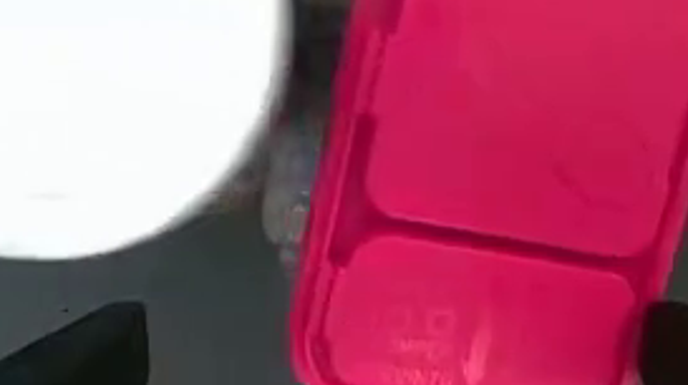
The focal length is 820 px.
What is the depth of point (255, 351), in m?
0.188
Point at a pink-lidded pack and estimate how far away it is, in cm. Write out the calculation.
Location: (543, 36)
Endpoints: (328, 134), (683, 222)
Size in the image = sqrt((683 - 328)**2 + (222 - 134)**2) = 366 px
Physical size ~ 4.7 cm
Distance from the camera = focal length * physical size / size in the image = 820 * 4.7 / 366 = 10.5 cm
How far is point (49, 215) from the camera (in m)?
0.075
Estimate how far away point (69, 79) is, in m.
0.073
